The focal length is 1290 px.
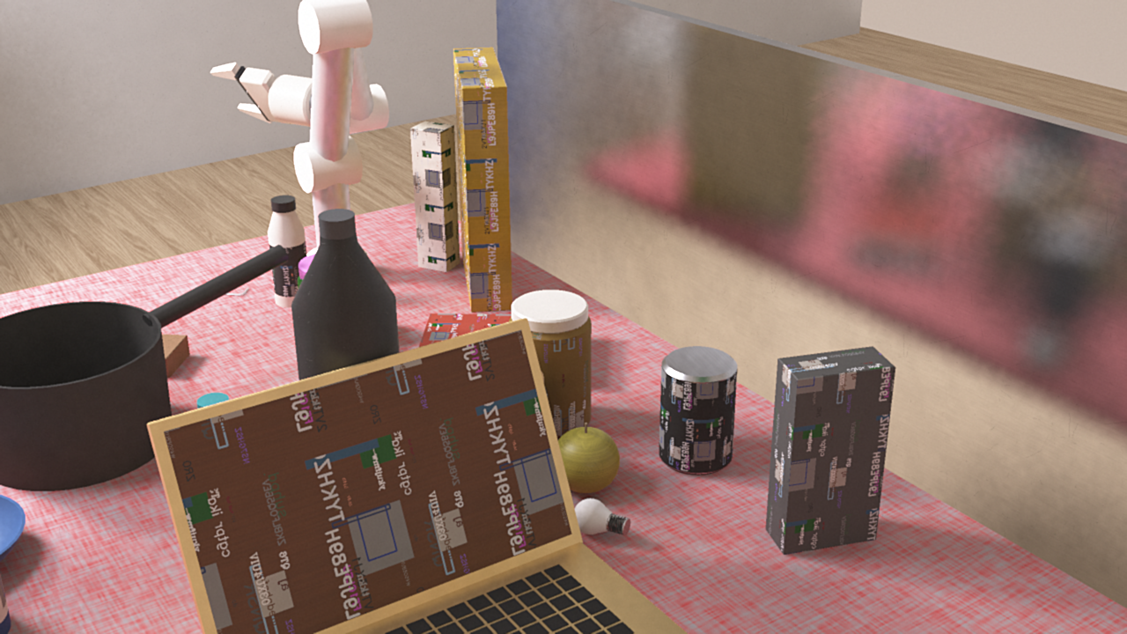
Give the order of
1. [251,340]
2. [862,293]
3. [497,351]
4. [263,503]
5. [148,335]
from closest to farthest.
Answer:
[263,503], [497,351], [148,335], [862,293], [251,340]

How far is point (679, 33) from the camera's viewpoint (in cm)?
162.7

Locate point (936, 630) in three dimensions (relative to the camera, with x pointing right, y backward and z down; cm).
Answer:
(30.6, -106.3, 25.8)

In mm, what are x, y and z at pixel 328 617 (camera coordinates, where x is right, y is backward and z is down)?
(-188, -1039, 241)

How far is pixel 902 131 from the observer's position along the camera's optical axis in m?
1.359

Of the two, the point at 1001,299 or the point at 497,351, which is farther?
the point at 1001,299

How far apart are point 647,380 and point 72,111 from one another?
347.0 cm

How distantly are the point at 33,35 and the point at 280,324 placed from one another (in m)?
3.081

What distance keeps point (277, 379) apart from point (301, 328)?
416 mm

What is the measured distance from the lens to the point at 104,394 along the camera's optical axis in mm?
1243

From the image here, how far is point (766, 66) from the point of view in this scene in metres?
1.508

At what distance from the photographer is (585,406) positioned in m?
1.349

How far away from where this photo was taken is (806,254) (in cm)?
152.9

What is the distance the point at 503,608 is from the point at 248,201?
3481mm

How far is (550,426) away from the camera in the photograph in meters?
1.152

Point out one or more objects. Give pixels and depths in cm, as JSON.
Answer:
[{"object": "pot", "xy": [99, 408], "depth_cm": 124.4}, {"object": "jar", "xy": [561, 352], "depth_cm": 130.0}]

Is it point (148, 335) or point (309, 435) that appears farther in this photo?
point (148, 335)

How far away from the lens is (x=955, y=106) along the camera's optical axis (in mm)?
1293
